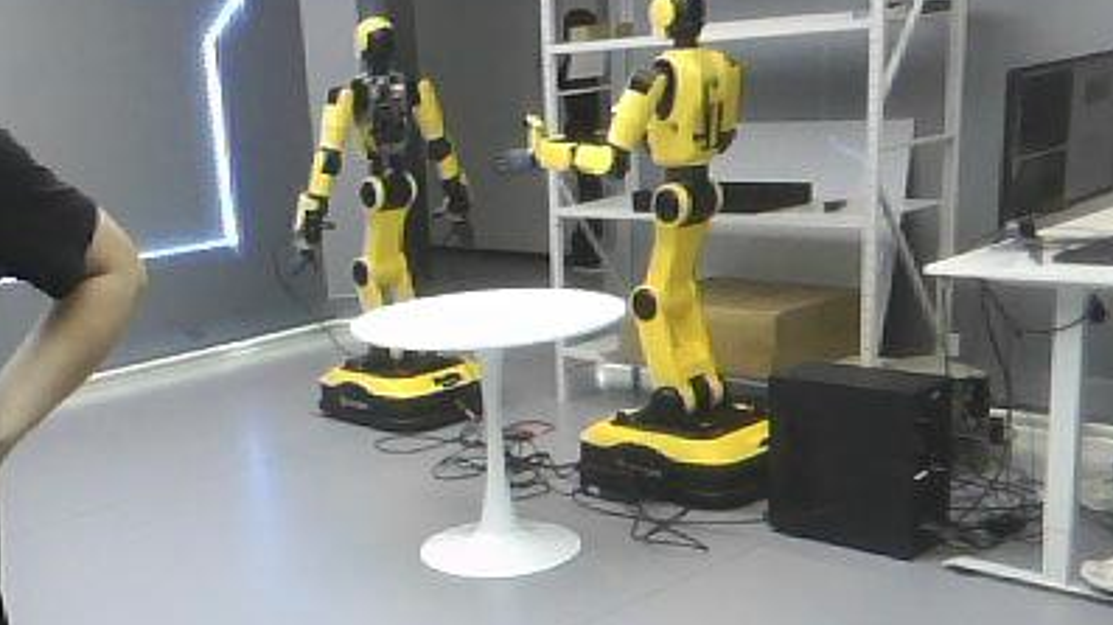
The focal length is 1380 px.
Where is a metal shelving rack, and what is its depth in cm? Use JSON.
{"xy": [542, 37], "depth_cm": 508.6}
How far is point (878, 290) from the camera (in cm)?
443.2
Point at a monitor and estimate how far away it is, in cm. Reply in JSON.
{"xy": [1058, 130], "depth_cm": 324.7}
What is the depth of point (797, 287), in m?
5.01
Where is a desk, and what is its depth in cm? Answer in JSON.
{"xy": [1072, 264], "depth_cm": 316.1}
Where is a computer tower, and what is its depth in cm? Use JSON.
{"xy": [862, 452], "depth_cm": 386.4}
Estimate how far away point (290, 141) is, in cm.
621.5
